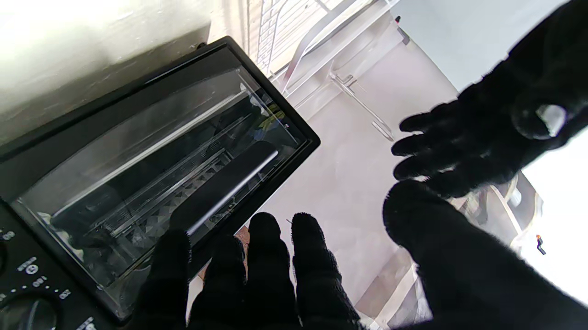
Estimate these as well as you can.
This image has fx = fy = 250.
- Quick one: depth of the point at (13,289)? Round it. Answer in a sentence.
- I'd say 16 centimetres.
- How distant is the point at (403,306) from the door handle at (220,192)? Round it. Answer in a sentence.
- That's roughly 70 centimetres.
- Can you see whether the point at (432,69) or the door handle at (220,192) is farther from the camera? Answer in a sentence.
- The point at (432,69) is deeper.
- Quick one: depth of the point at (356,87)? Round it. Tell me briefly.
- Estimated at 83 centimetres.
